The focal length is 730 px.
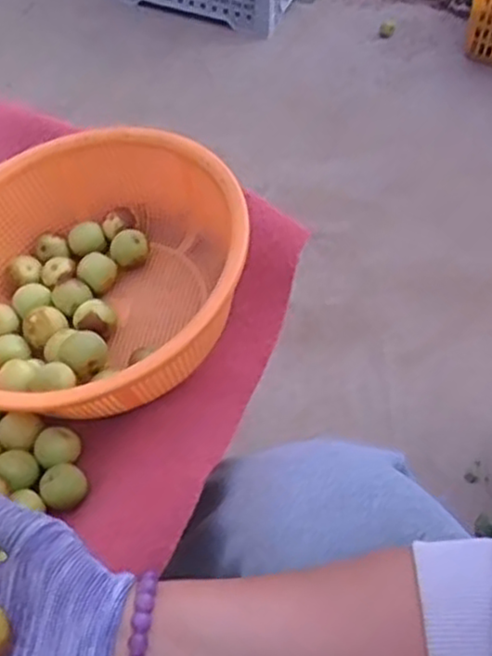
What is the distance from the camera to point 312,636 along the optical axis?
0.348 meters

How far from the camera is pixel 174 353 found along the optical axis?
1.727ft

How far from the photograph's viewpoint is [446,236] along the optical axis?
1.423 m

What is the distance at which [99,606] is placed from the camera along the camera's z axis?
37.2cm

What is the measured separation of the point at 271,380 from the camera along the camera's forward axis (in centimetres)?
104.8

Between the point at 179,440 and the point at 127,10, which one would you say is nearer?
the point at 179,440

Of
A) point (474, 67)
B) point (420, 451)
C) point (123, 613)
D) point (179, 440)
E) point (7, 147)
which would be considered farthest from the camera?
point (474, 67)

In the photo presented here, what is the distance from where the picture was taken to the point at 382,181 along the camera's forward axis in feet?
4.595

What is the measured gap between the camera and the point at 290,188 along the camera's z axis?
1430 millimetres

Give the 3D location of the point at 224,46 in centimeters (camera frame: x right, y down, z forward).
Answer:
(-4.3, -55.9, 146.7)

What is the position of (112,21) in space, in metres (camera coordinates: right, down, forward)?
(-0.256, -0.592, 1.440)

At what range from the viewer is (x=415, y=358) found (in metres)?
1.105

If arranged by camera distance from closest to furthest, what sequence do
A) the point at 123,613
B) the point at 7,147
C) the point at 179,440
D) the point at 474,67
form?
1. the point at 123,613
2. the point at 179,440
3. the point at 7,147
4. the point at 474,67

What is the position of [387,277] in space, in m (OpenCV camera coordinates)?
(0.218, -0.077, 1.118)

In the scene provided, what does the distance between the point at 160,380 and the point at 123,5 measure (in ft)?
4.088

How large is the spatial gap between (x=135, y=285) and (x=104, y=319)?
57 millimetres

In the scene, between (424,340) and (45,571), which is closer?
(45,571)

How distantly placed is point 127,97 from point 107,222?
863mm

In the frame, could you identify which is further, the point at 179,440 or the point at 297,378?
the point at 297,378

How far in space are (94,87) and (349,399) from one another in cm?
84.3

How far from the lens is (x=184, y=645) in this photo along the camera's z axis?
0.359 metres

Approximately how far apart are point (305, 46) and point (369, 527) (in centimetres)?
123.0

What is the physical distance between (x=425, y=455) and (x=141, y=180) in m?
0.593
